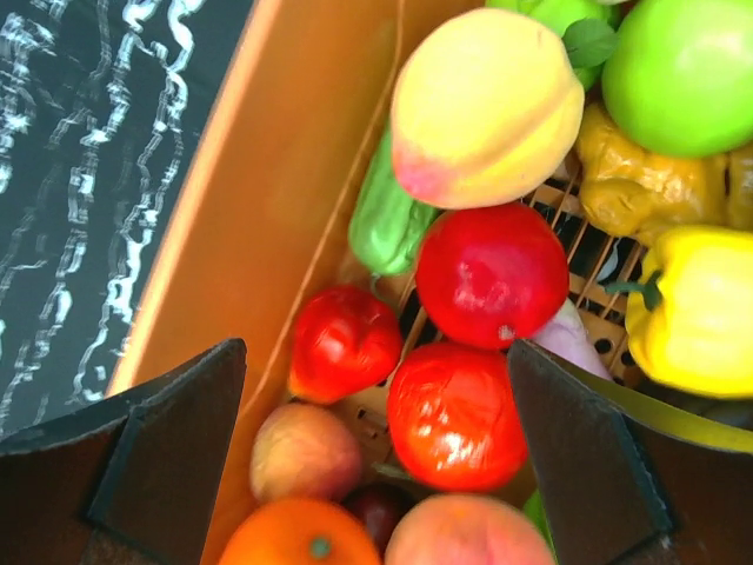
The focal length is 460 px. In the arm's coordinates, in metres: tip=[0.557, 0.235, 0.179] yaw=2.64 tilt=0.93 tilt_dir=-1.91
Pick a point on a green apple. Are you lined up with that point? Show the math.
Green apple: at (678, 73)
Spot straight below the gripper: (425, 328)
Gap right in the image ≈ 0.111 m
Gap up in the image ≈ 0.104 m
Image right, in the arm's axes = (cos(yaw), sin(yaw)) = (cos(2.64), sin(2.64)) = (-0.877, 0.481)
Image up, in the arm's axes = (-sin(yaw), cos(yaw)) = (-0.481, -0.877)
Move = gap right × image right + gap up × image up = 0.111 × (-0.877, 0.481) + 0.104 × (-0.481, -0.877) = (-0.147, -0.038) m
Goal = tip + move = (0.557, 0.235) + (-0.147, -0.038) = (0.410, 0.197) m
Length of the move = √((-0.147)² + (-0.038)²) = 0.152 m
Lined up (within 0.02 m)? 0.152 ≥ 0.02, so no
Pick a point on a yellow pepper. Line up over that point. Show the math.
Yellow pepper: at (688, 317)
Spot straight below the gripper: (425, 328)
Gap right in the image ≈ 0.116 m
Gap up in the image ≈ 0.008 m
Image right, in the arm's axes = (cos(yaw), sin(yaw)) = (cos(2.64), sin(2.64)) = (-0.877, 0.481)
Image up, in the arm's axes = (-sin(yaw), cos(yaw)) = (-0.481, -0.877)
Move = gap right × image right + gap up × image up = 0.116 × (-0.877, 0.481) + 0.008 × (-0.481, -0.877) = (-0.106, 0.049) m
Goal = tip + move = (0.557, 0.235) + (-0.106, 0.049) = (0.451, 0.284) m
Length of the move = √((-0.106)² + 0.049²) = 0.117 m
Lined up already (within 0.02 m)? 0.117 ≥ 0.02, so no
